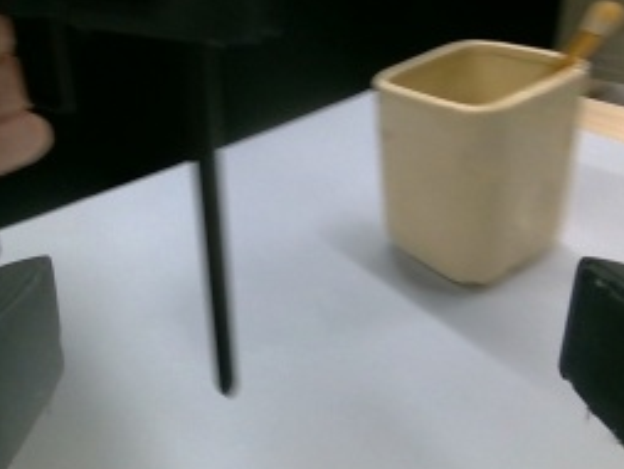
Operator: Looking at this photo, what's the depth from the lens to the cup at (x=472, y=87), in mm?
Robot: 319 millimeters
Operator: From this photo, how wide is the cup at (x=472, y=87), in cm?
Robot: 9.9 centimeters
